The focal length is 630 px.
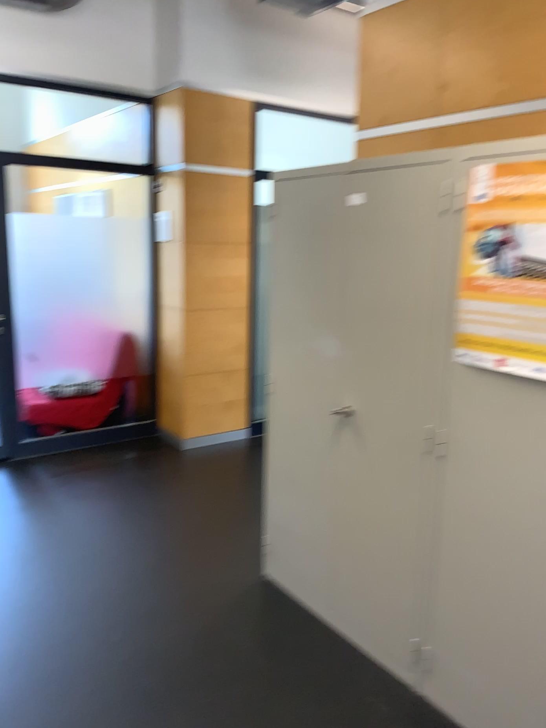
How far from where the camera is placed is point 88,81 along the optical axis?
440 cm

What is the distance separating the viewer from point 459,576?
2036mm

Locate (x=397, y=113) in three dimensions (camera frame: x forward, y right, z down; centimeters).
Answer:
(270, 54, -108)

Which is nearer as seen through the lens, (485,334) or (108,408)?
(485,334)

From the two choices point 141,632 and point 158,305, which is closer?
point 141,632

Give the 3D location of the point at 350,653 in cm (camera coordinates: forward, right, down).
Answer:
(248, 31, 114)

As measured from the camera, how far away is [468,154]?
1.87 metres

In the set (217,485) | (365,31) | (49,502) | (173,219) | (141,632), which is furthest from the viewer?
(173,219)

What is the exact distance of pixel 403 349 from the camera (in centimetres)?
214

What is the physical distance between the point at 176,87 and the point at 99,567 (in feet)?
10.6

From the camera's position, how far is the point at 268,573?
2.96 metres

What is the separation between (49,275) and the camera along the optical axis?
14.9 ft

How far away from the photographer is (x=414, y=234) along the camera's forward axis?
2.06m

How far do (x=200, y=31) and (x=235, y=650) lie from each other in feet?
13.1

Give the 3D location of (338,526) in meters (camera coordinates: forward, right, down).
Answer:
(2.51, 0.26, 0.65)

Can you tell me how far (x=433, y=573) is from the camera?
6.98 feet

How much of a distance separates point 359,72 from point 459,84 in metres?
0.62

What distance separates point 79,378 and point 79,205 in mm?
1296

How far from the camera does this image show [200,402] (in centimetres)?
494

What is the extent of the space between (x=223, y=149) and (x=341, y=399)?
291 cm

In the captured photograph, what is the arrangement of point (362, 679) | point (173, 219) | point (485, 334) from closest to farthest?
1. point (485, 334)
2. point (362, 679)
3. point (173, 219)

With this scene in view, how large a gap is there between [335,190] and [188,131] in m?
2.54

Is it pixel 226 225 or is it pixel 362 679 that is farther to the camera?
pixel 226 225
